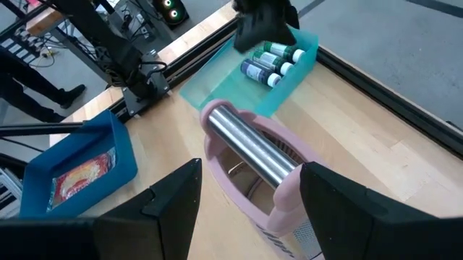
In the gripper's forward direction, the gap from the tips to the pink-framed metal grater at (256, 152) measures 63 mm.
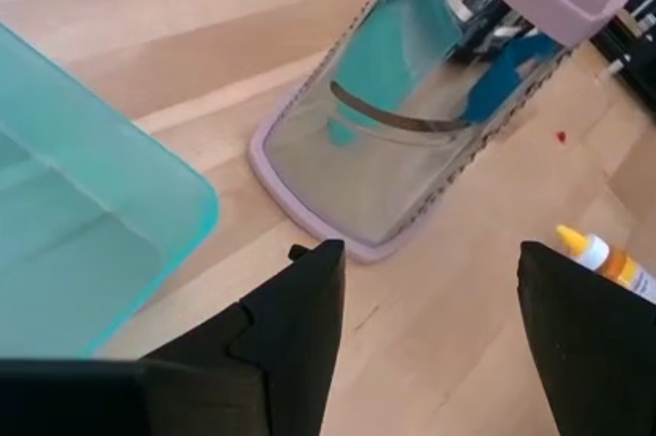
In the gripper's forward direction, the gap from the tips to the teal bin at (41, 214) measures 121 mm.
